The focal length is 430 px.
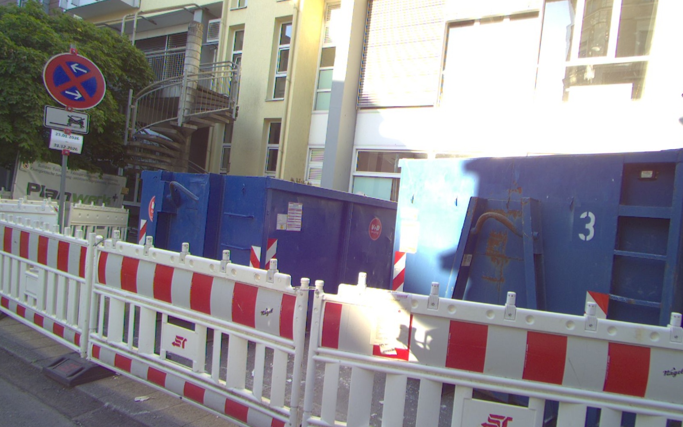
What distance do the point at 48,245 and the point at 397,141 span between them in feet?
28.3

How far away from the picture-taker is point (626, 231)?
292 cm

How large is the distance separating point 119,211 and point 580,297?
10.6 metres

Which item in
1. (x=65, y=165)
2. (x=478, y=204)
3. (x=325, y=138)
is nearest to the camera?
(x=478, y=204)

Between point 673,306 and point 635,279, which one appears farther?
point 635,279

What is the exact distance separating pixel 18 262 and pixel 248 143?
890 cm

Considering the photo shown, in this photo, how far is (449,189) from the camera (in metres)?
3.87

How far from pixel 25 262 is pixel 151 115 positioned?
1016 cm

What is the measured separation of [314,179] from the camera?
42.2 feet

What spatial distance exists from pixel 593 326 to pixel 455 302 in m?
1.06

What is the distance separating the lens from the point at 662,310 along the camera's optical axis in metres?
2.63

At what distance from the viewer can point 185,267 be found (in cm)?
501

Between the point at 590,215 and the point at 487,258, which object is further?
the point at 487,258

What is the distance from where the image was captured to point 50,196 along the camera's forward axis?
10.1m

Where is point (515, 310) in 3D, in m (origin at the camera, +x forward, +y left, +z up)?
(3.33, -1.41, -0.75)

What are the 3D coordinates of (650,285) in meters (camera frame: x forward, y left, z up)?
(2.79, -2.14, -0.47)

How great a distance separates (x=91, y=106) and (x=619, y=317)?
5768 mm

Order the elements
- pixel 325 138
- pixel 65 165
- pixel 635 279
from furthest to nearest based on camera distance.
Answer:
pixel 325 138
pixel 65 165
pixel 635 279

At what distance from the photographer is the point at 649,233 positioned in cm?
283

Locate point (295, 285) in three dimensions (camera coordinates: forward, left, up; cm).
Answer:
(468, 50, -76)

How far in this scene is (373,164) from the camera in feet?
43.2

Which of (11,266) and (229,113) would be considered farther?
(229,113)

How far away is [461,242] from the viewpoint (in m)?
3.70
